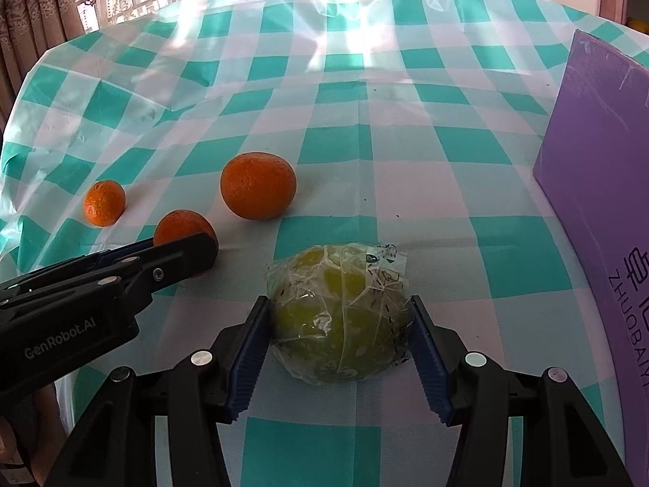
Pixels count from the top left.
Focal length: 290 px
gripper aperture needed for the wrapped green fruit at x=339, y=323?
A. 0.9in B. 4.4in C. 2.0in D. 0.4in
C

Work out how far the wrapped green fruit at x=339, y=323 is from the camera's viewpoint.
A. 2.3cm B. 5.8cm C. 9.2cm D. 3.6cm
C

